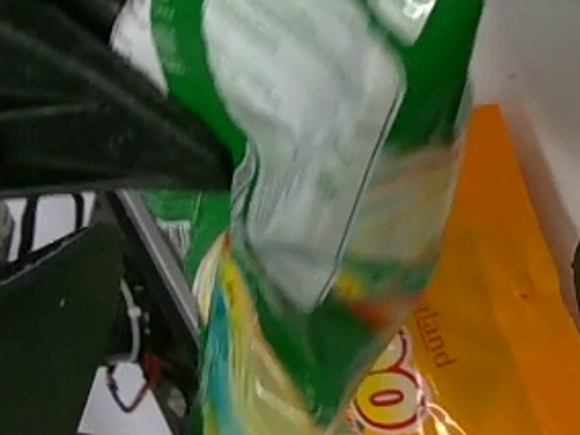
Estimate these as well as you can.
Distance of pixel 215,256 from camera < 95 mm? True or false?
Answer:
False
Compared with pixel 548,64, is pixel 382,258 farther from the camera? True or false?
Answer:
False
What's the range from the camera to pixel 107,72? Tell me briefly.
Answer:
From where the picture was taken, pixel 107,72 is about 187 mm away.
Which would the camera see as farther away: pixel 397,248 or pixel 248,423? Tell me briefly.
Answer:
Comparing how far pixel 397,248 and pixel 248,423 are from the camera, the farther is pixel 248,423.
